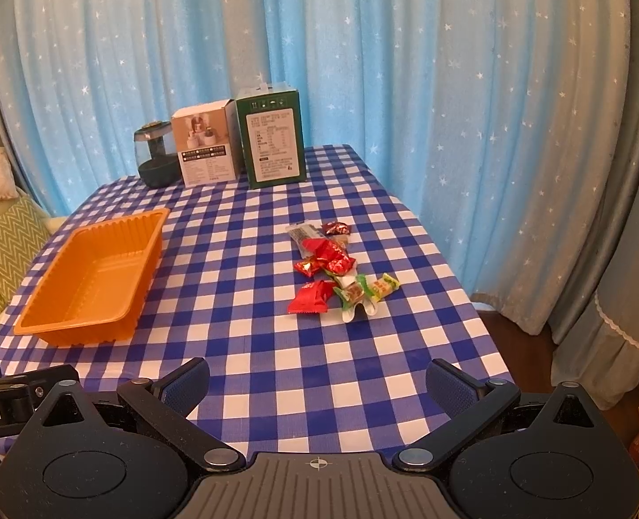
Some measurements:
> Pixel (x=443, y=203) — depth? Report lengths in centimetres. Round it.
102 centimetres
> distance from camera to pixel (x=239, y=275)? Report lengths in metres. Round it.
0.48 metres
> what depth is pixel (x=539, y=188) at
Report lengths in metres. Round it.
0.97 metres
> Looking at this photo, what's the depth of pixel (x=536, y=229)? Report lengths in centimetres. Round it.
105 centimetres
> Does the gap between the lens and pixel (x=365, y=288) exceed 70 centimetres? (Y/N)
N
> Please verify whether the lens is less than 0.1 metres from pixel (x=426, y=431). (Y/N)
N
